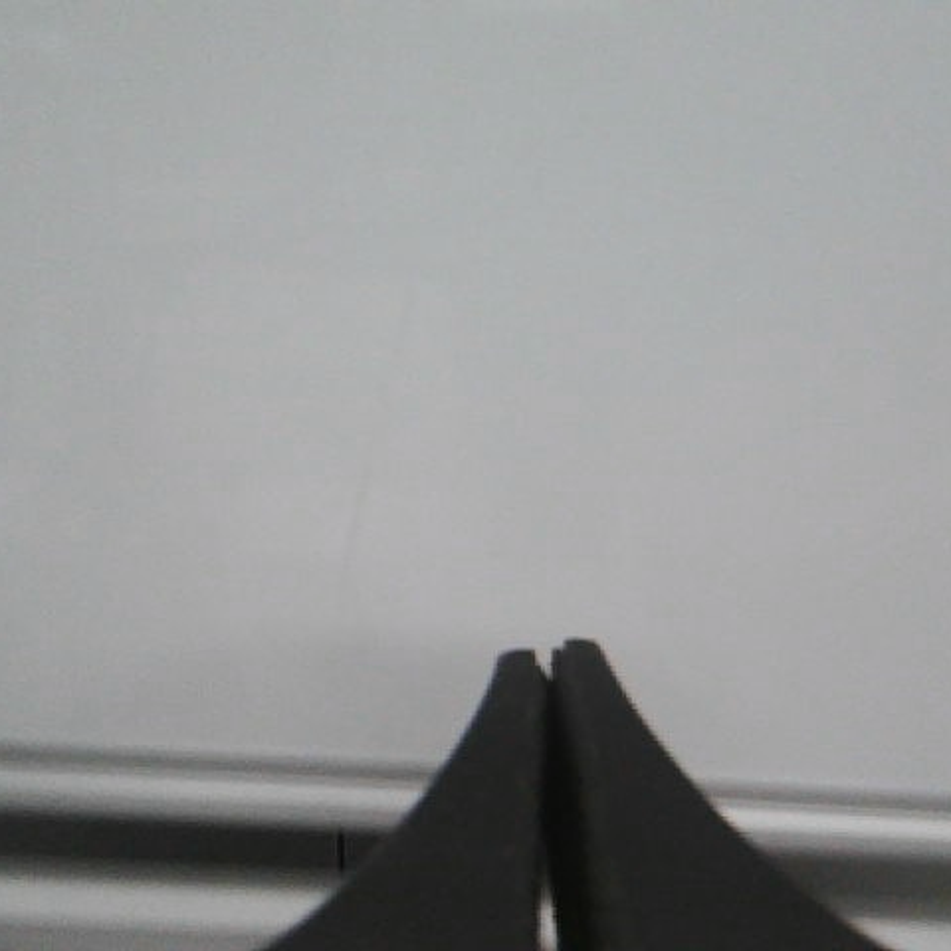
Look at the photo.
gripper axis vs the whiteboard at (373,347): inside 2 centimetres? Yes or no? No
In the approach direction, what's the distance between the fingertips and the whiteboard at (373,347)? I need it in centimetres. 12.5 centimetres from the fingertips.
